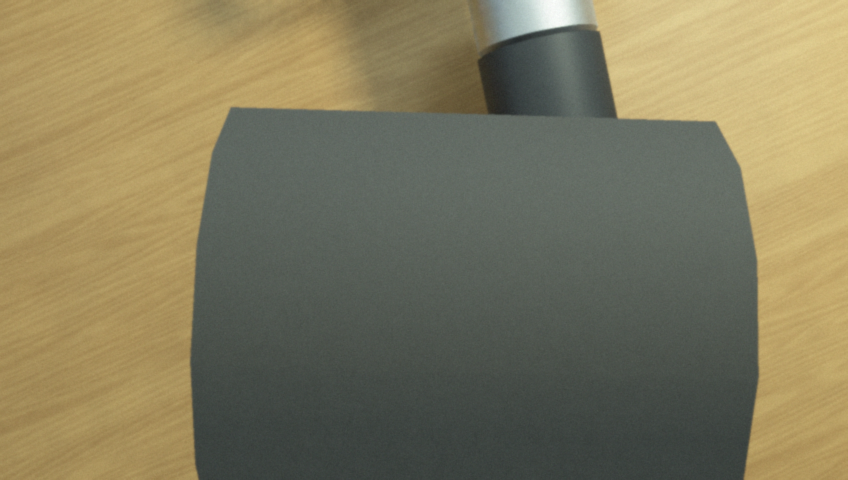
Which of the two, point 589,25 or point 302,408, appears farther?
point 589,25

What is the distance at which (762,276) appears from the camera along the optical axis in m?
0.53

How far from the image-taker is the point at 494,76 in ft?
1.48

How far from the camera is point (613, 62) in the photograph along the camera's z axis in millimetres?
540

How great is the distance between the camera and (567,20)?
0.44 meters

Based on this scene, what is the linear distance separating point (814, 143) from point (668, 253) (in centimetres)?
42.6

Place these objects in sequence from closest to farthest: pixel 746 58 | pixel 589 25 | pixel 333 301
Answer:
pixel 333 301 → pixel 589 25 → pixel 746 58

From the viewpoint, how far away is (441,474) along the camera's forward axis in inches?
5.93

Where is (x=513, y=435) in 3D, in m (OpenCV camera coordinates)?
(0.013, 0.028, 0.148)

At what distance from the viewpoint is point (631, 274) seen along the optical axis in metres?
0.15

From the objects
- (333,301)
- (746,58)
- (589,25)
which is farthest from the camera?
(746,58)

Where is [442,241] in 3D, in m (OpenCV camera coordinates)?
(0.003, 0.000, 0.148)

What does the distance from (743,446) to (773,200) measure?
409 millimetres

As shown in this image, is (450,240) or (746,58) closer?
(450,240)

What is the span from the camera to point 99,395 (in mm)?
516

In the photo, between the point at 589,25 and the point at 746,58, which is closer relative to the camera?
the point at 589,25

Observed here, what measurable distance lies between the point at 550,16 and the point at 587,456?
31.7cm

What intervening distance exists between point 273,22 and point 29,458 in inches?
9.97

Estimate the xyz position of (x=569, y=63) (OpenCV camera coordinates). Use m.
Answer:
(0.062, -0.075, 0.438)

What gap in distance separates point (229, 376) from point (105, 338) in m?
0.40

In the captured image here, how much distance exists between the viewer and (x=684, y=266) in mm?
147

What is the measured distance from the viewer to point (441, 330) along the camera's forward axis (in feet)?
0.48
